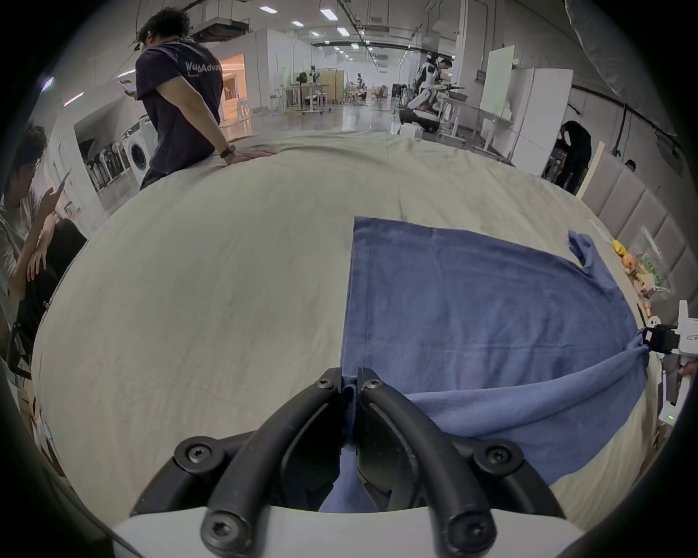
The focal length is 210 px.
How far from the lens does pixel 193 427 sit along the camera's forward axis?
10.5 centimetres

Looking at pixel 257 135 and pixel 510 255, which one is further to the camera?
pixel 257 135

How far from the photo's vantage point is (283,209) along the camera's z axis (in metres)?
0.28

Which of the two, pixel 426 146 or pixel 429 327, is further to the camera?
pixel 426 146

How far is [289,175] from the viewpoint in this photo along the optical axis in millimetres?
359

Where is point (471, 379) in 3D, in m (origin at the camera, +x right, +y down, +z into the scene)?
(0.098, 0.081, 0.136)

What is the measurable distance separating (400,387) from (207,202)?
416 millimetres

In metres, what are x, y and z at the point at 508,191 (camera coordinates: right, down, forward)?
(0.394, -0.218, 0.385)

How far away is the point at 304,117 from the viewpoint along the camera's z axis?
3.45 metres

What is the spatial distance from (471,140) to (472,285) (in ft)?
14.83

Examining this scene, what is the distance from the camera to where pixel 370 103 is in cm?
447.8

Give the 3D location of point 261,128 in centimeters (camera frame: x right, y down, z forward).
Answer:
(-163.5, -283.7, 298.5)

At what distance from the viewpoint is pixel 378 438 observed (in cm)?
6.6

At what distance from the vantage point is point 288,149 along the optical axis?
1.581 ft

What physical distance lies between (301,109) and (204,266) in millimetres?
5773

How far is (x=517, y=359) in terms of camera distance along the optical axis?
14.2cm

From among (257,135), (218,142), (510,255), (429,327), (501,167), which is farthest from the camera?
(257,135)

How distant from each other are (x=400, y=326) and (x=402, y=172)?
331 mm

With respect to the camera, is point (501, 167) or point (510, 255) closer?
point (510, 255)

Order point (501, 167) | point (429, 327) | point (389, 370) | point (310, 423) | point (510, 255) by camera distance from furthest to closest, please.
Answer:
point (501, 167)
point (510, 255)
point (429, 327)
point (389, 370)
point (310, 423)

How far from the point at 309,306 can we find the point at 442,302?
126mm

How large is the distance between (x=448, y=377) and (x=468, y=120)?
216.40 inches

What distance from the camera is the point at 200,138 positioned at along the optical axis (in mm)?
469
